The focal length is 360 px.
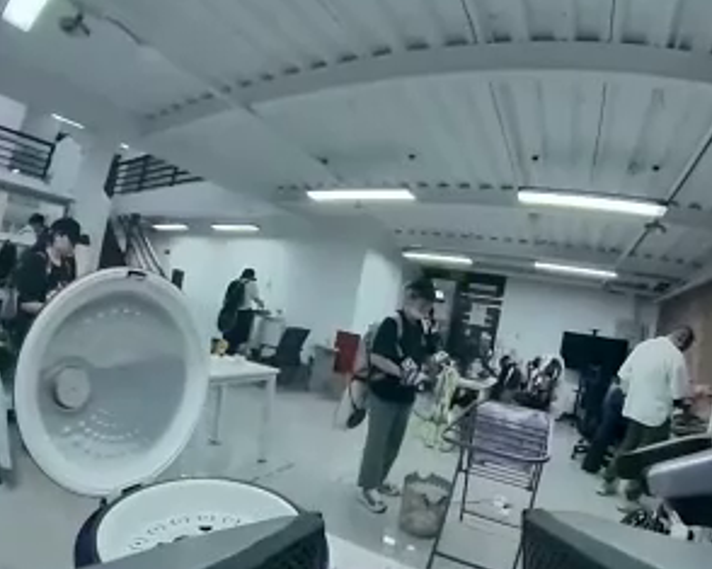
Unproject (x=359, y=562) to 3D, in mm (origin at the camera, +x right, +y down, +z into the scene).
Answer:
(-11, 535, 593)

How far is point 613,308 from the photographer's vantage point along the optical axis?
4.017 metres

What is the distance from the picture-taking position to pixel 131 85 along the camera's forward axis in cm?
297.1

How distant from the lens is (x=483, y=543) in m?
1.796

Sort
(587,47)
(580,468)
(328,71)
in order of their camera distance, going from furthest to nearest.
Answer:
(580,468) > (328,71) > (587,47)

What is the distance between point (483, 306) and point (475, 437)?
298.7 centimetres

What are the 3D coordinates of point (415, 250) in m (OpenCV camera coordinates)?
(0.772, -0.458, 4.835)

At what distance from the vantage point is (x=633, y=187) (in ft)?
9.402

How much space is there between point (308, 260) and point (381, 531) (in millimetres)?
3614

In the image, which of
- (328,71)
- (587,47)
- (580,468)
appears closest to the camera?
(587,47)

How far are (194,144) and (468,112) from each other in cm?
287.1

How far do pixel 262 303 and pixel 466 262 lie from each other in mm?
2765

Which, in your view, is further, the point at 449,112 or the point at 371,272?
the point at 371,272

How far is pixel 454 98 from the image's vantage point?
99.12 inches

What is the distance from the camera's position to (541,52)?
1717 mm

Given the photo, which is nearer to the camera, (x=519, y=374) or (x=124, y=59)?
(x=124, y=59)

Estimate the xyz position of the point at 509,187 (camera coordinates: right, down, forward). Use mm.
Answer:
(1616, -1085, 3721)

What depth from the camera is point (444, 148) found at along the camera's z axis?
332.1 cm

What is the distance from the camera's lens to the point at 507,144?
2.914 m

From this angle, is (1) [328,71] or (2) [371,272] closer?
(1) [328,71]

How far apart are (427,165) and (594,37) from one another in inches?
88.09

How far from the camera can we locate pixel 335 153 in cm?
388.5

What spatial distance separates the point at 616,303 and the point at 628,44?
139.72 inches
